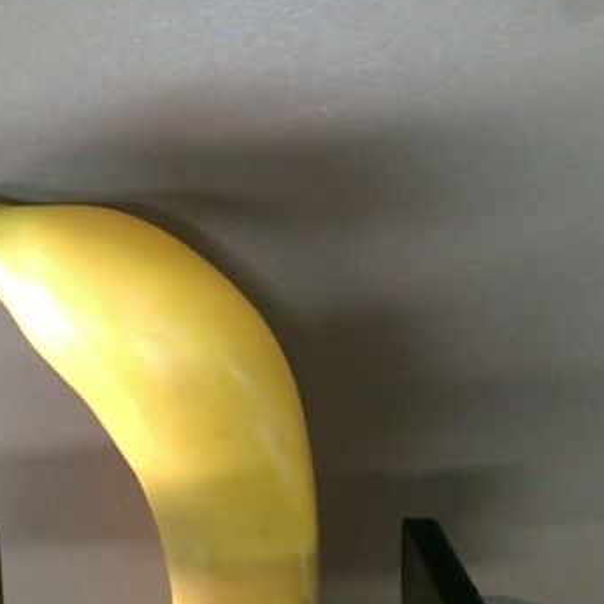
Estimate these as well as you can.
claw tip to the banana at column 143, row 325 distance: 0.065 meters.
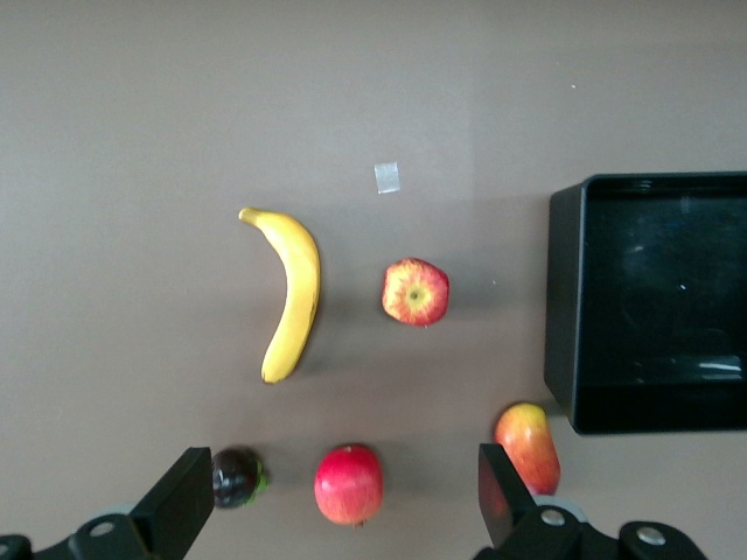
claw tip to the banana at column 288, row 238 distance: 0.327 meters.
